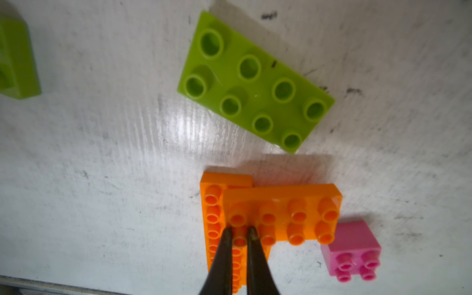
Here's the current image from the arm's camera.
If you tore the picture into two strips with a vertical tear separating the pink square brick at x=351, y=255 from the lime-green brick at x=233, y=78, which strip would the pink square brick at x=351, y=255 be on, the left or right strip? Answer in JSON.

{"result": "right"}

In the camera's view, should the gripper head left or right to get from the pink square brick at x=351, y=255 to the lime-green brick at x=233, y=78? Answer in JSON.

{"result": "left"}

